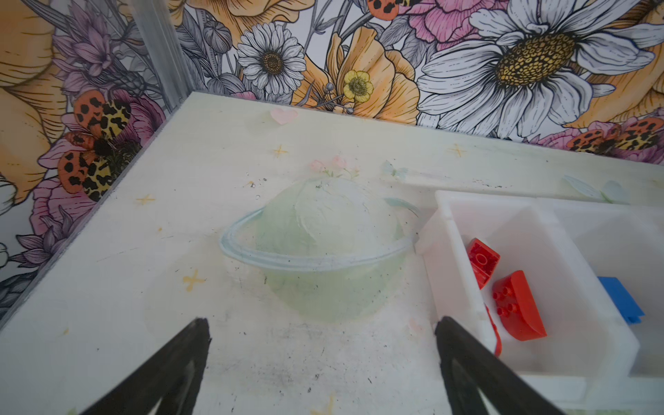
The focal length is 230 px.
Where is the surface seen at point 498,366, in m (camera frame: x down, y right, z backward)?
(0.045, 0.051, -0.068)

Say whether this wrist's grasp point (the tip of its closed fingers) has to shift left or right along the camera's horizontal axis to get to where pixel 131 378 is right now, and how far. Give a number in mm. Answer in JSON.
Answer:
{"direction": "left", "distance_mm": 54}

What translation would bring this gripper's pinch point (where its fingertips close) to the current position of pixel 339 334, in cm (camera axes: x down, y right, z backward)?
(7.6, 1.5, -14.1)

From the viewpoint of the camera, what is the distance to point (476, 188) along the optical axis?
0.377m

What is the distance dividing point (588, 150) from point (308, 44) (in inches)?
23.92

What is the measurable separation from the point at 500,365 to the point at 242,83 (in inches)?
20.97

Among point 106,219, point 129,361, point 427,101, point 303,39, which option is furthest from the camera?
point 427,101

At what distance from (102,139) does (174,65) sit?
0.186 metres

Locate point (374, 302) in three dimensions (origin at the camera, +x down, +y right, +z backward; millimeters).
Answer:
(105, 54, -258)

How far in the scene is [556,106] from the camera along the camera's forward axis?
0.432 m

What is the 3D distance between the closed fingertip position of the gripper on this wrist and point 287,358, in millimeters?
158

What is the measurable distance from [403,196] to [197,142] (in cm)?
33.6

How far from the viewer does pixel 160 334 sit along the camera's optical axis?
222 millimetres

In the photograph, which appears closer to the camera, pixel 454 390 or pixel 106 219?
pixel 454 390

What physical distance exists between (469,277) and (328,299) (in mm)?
139

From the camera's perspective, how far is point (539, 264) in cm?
24.2

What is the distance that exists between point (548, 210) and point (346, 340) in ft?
0.849

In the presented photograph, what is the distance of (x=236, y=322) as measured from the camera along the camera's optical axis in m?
0.234

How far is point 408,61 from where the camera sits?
1.344 feet

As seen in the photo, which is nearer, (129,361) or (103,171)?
(129,361)

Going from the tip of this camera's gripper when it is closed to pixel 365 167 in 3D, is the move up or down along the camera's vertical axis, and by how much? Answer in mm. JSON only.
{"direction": "up", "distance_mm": 102}

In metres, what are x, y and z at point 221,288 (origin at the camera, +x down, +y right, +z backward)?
(0.088, -0.111, -0.251)

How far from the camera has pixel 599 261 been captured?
0.291 meters

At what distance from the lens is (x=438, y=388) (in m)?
0.218

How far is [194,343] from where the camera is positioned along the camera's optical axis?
8.6 centimetres

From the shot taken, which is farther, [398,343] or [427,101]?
[427,101]

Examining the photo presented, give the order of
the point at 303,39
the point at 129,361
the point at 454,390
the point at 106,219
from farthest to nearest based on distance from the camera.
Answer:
the point at 303,39, the point at 106,219, the point at 129,361, the point at 454,390
